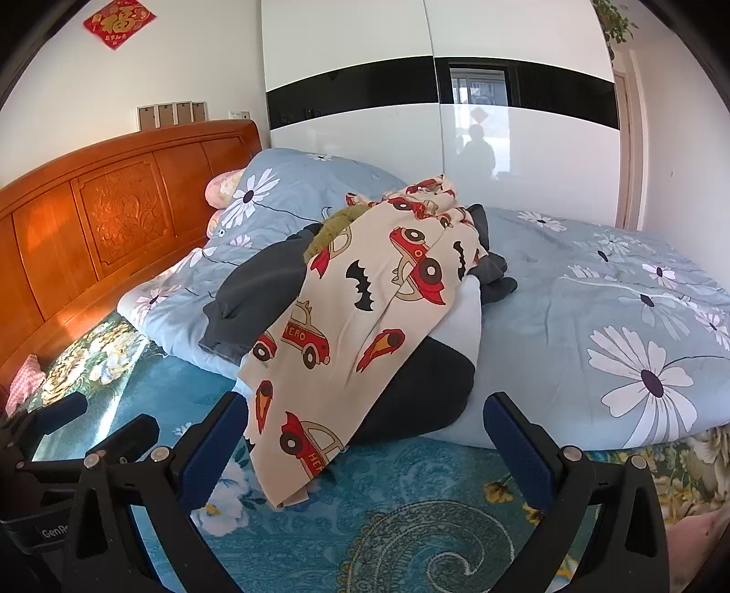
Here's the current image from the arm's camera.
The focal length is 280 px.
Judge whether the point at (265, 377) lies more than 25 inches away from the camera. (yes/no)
no
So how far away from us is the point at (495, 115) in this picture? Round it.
Approximately 40 inches.
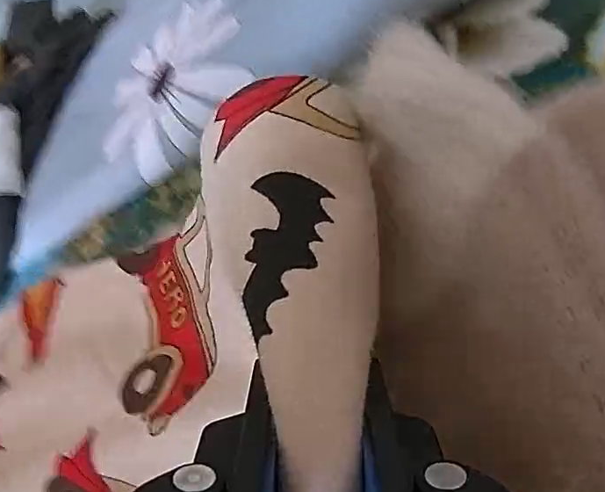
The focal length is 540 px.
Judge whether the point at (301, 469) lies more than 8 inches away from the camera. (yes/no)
no
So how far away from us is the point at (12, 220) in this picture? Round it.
Approximately 22 inches.
